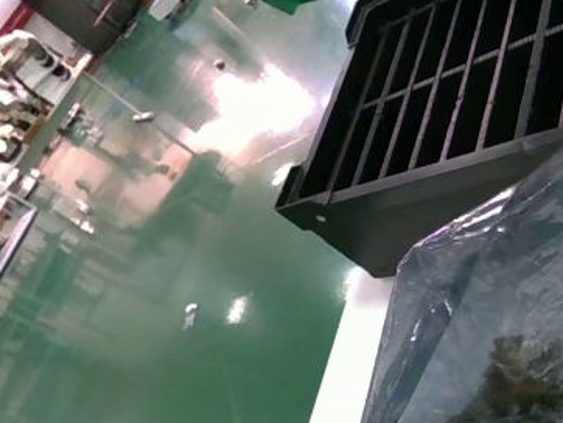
1. Estimate the distance between the camera and the point at (61, 112).
A. 4.44 m
B. 1.78 m
C. 1.13 m
D. 2.81 m
A
2. Estimate the distance that separates the point at (160, 327) and the point at (425, 70).
A. 2.71 m
B. 1.89 m
A
3. From where the camera is, is the point at (160, 327) the more distant one compared to the point at (425, 70)?
A. Yes
B. No
A
4. Give me the range from the camera to the point at (216, 19).
A. 1.08 m
B. 5.56 m
C. 3.22 m
D. 1.87 m
B
5. Say the depth of the point at (3, 402).
A. 7.81 m
B. 4.27 m
B
6. Quick check: how far is the point at (61, 112) from the point at (265, 409)?
A. 0.75 m
B. 3.03 m
C. 0.38 m
D. 1.51 m
B
7. What's the as-the-crow-flies distance from the point at (332, 291) to the point at (216, 19)?
A. 5.83 m
B. 3.90 m
B
8. What's the range from the camera to the point at (265, 409)?
A. 2.21 m
B. 1.53 m
C. 4.63 m
D. 3.20 m
A
